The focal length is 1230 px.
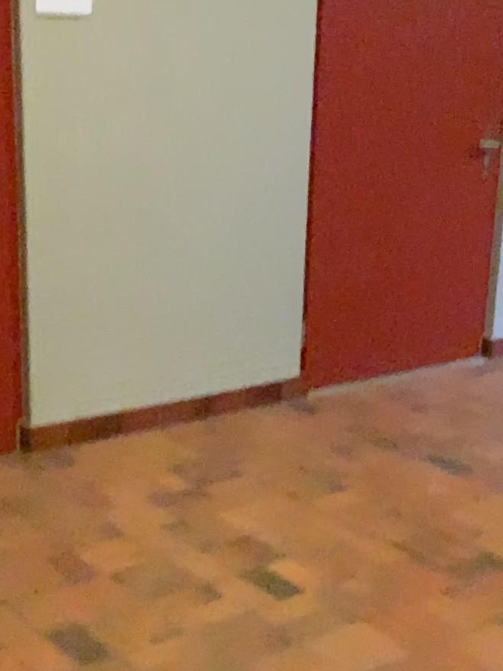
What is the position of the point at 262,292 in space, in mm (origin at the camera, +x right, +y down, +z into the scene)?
(43, -169, 4908)

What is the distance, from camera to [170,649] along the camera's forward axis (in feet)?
9.86

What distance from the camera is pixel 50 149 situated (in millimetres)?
4200

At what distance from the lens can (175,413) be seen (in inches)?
186

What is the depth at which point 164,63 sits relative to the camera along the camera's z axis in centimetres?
440

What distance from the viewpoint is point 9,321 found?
4.26 meters

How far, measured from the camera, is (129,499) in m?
3.96

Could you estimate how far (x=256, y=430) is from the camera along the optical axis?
15.0ft

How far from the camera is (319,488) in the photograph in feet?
13.4

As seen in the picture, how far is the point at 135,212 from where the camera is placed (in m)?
4.46
